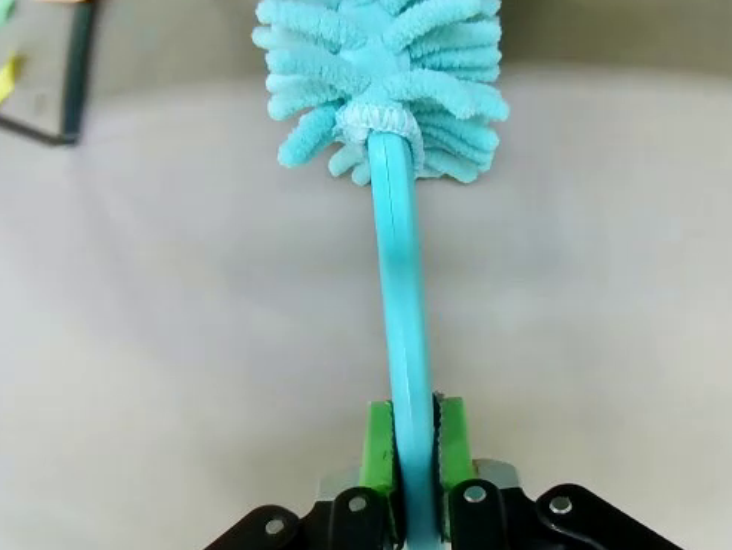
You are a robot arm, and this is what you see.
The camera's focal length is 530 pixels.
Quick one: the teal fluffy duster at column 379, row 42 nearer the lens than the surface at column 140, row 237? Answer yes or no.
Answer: Yes.
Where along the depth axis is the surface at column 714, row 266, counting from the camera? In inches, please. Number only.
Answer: 7.2
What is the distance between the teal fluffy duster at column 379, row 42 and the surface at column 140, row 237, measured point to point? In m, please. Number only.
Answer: 0.134
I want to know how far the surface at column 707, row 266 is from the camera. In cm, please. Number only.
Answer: 18.4
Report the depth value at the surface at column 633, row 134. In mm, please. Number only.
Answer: 189
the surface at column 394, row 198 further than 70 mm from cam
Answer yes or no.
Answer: Yes.
